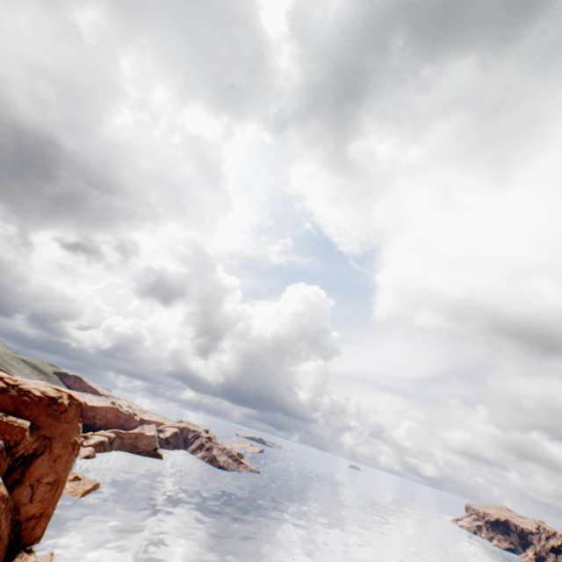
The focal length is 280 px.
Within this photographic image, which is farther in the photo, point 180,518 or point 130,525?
point 180,518

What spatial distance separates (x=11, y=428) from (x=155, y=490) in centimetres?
5171

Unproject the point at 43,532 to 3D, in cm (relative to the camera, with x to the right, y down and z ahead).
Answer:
(-3561, 3772, 4212)

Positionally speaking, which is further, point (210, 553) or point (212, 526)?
point (212, 526)

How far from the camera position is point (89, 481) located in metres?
64.0

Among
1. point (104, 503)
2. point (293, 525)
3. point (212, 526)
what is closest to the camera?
point (104, 503)

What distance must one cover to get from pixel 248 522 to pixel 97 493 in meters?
37.1

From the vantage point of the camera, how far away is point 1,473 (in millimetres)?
35406

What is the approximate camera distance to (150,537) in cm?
5156

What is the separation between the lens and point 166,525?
57.9 m

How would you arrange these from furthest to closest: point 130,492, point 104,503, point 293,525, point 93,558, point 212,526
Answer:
1. point 293,525
2. point 130,492
3. point 212,526
4. point 104,503
5. point 93,558

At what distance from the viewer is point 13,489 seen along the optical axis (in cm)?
3822

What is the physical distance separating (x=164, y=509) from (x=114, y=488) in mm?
14149

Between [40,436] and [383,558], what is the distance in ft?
288

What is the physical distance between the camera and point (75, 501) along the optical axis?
56.4 m

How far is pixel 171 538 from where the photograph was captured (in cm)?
5338

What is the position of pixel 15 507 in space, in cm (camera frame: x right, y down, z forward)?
(-3601, 3065, 3809)

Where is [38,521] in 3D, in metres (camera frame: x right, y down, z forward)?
(-35.32, 34.94, 40.88)

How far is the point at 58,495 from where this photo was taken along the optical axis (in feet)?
144

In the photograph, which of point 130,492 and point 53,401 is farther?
point 130,492

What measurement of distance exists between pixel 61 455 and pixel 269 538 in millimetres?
50992

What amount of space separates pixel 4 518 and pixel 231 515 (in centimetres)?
5525

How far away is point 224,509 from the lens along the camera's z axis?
2990 inches
